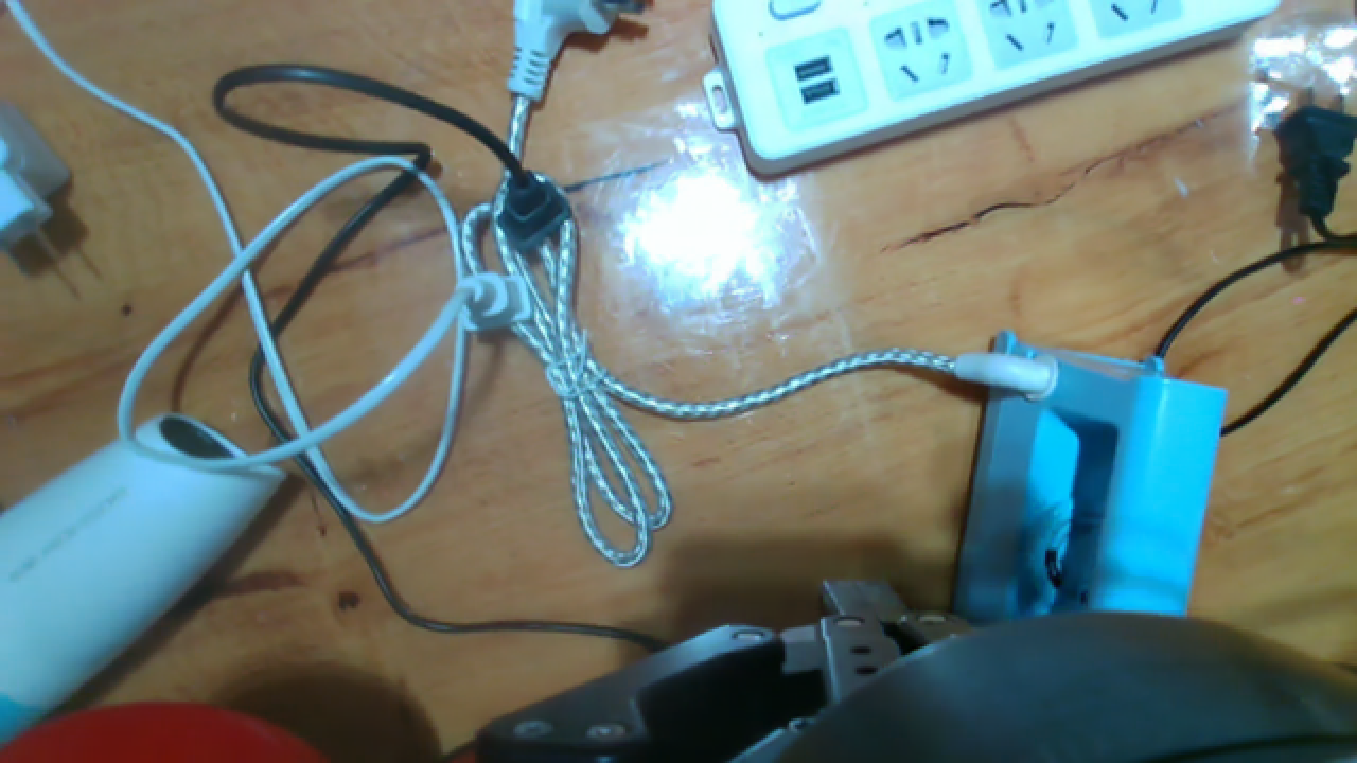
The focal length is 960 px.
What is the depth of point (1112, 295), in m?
0.404
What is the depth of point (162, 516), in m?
0.354
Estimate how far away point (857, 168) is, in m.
0.403
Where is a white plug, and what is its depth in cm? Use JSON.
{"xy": [34, 172], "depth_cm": 38.2}
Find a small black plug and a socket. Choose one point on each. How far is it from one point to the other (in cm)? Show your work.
Small black plug: pixel (1317, 134), depth ≈ 38.3 cm
Socket: pixel (917, 32), depth ≈ 37.2 cm
Difference in the image plane ≈ 16.7 cm
Depth difference = 38.3 - 37.2 = 1.1 cm
Distance = sqrt(difference in the image plane^2 + depth difference^2) = sqrt(16.7^2 + 1.1^2) = 16.7 cm
